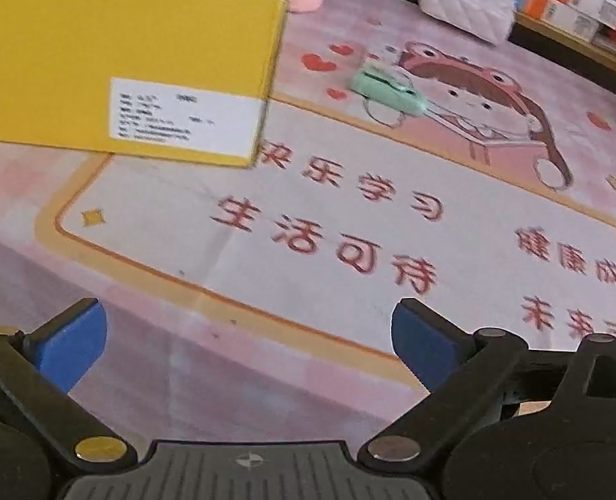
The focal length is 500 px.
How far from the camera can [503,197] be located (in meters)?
0.36

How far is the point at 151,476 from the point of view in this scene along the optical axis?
5.4cm

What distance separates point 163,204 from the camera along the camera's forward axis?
0.28m

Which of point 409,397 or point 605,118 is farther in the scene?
point 605,118

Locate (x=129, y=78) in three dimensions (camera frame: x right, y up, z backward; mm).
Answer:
(-98, 94, -251)

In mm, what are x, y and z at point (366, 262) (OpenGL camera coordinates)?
(34, -7, -287)

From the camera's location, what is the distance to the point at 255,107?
278mm

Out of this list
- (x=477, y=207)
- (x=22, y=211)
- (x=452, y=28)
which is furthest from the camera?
(x=452, y=28)

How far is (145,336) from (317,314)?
0.09 meters

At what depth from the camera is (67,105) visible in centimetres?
25.8

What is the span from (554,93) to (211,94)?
45.9cm

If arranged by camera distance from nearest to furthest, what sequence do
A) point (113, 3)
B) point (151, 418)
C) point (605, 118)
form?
point (113, 3)
point (151, 418)
point (605, 118)

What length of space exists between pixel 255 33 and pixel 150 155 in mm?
105

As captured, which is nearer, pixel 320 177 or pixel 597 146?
pixel 320 177

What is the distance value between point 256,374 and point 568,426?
0.591 feet

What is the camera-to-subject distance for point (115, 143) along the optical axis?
28.6 centimetres

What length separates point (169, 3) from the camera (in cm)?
21.9

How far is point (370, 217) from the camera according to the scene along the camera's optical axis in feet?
1.02

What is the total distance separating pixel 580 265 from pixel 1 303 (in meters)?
0.40

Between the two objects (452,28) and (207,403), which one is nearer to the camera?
(207,403)

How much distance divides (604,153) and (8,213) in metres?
0.55

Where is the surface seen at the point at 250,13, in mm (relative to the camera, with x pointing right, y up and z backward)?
(-27, 119, -231)

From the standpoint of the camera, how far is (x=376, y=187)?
0.33 m
